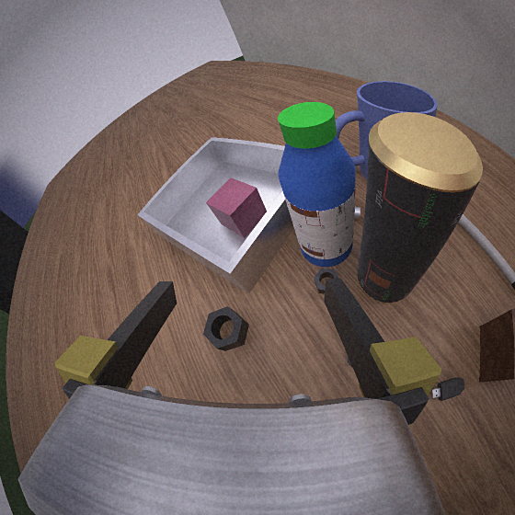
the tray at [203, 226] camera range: 27cm
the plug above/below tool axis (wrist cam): Down 7cm
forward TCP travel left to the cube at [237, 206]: 10cm
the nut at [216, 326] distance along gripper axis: 5cm
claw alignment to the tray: Left 6cm, then up 1cm
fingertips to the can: 10cm
